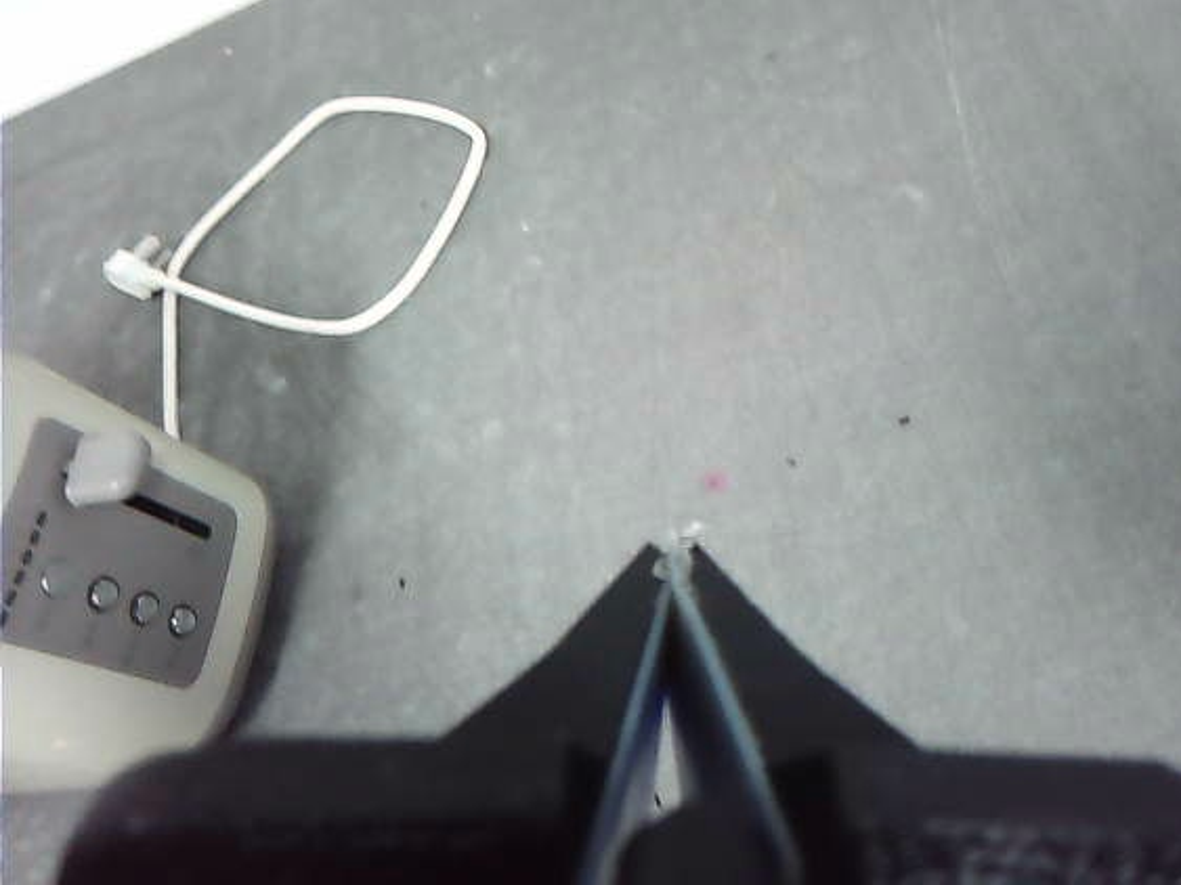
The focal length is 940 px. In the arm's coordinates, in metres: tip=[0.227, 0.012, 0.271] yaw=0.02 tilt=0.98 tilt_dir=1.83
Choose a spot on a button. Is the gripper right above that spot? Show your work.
Button: at (183, 617)
Going straight down, the gripper lands at: (918, 815)
Gap right in the image ≈ -0.284 m
Gap up in the image ≈ 0.078 m
Image right, in the arm's axes = (cos(yaw), sin(yaw)) = (cos(0.02), sin(0.02)) = (1.000, 0.020)
Image up, in the arm's axes = (-sin(yaw), cos(yaw)) = (-0.020, 1.000)
Move = gap right · image right + gap up · image up = -0.284 · (1.000, 0.020) + 0.078 · (-0.020, 1.000) = (-0.286, 0.072) m
New position = tip + move = (0.227, 0.012) + (-0.286, 0.072) = (-0.059, 0.084) m
Distance to move = √((-0.286)² + 0.072²) = 0.295 m
Lined up (within 0.02 m)? 0.295 ≥ 0.02, so no
